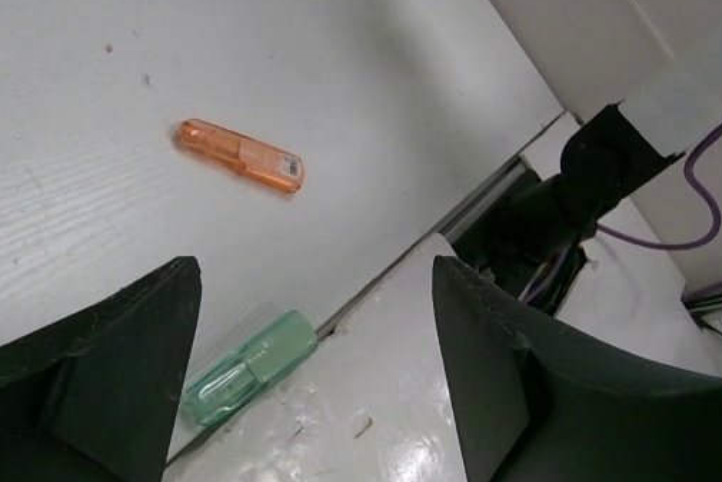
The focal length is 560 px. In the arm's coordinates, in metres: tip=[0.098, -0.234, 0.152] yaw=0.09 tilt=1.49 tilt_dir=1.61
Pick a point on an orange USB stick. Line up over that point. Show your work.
Orange USB stick: at (278, 169)
Going straight down, the gripper lands at: (124, 391)
Error right in the picture ≈ 0.063 m
Error up in the picture ≈ 0.145 m
Picture right, in the arm's axes = (cos(yaw), sin(yaw)) = (cos(0.09), sin(0.09)) = (0.996, 0.090)
Picture up, in the arm's axes = (-sin(yaw), cos(yaw)) = (-0.090, 0.996)
Move = error right × picture right + error up × picture up = 0.063 × (0.996, 0.090) + 0.145 × (-0.090, 0.996) = (0.050, 0.150) m
Target = tip + move = (0.098, -0.234) + (0.050, 0.150) = (0.148, -0.084) m
Length of the move = √(0.050² + 0.150²) = 0.158 m
Lined up to begin with (within 0.02 m)? 0.158 ≥ 0.02, so no
